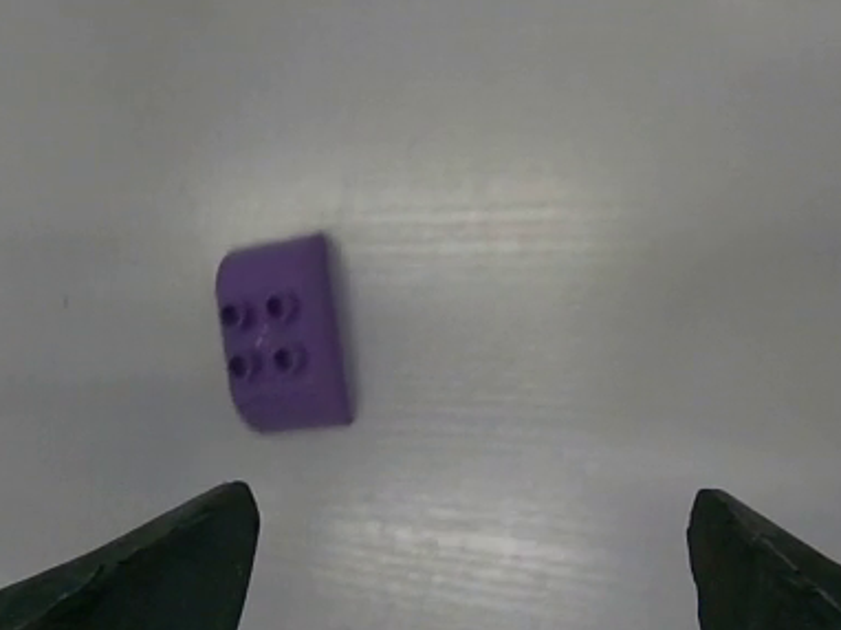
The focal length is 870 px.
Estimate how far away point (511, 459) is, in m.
0.27
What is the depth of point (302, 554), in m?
0.29
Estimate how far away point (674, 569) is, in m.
0.26
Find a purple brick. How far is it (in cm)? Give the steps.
Position in the image: (285, 349)
Opposite edges: (270, 245), (295, 428)
Size in the image = sqrt((295 - 270)^2 + (428 - 245)^2) = 185 px
Real size: about 5.9 cm
Depth = focal length * real size / size in the image = 870 * 5.9 / 185 = 27.7 cm
